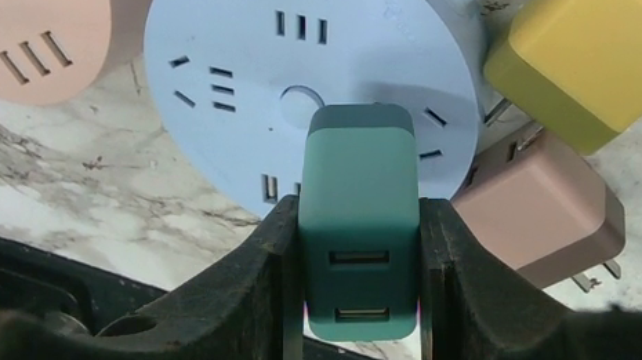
Compared to 6 centimetres, is the green plug located at (359, 173) wider? True or false? -> false
how long the green plug located at (359, 173) is in cm? No need to be exact. -> Maybe 6 centimetres.
